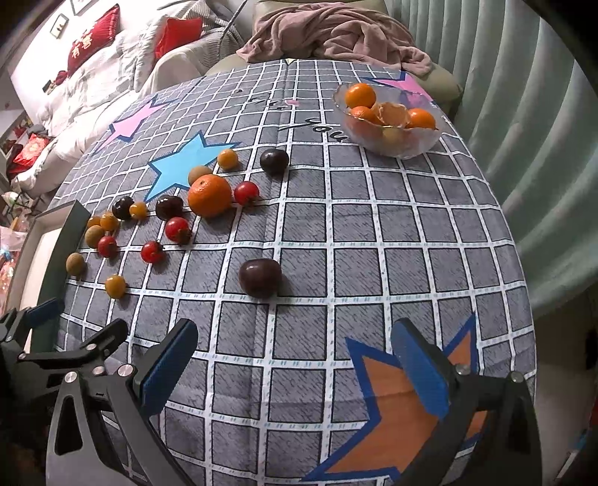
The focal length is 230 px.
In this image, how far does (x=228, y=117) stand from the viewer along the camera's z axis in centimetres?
28.1

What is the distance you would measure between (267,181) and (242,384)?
6.78 inches

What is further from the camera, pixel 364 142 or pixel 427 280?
pixel 364 142

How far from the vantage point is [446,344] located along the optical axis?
0.128 meters

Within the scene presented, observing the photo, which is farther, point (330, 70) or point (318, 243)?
point (330, 70)

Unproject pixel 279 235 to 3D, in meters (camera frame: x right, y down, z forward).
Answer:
(-0.011, -0.016, 0.178)

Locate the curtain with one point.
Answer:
(523, 112)

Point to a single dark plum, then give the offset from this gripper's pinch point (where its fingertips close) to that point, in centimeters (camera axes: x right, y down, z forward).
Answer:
(259,277), offset (-2.2, -2.2, 1.6)

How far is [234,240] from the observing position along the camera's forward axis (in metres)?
0.180

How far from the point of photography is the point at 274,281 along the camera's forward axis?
14.7 cm

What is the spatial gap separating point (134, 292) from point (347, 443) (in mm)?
205

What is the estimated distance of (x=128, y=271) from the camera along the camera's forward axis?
177mm

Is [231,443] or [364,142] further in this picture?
[364,142]

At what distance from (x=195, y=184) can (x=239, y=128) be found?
0.138 metres

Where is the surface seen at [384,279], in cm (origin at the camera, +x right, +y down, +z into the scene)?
(6.5, 1.7, 15.6)

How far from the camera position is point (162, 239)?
0.624 ft

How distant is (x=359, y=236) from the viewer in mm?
173

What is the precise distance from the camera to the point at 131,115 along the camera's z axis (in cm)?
39.0

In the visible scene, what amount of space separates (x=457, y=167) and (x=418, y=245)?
13.5 centimetres
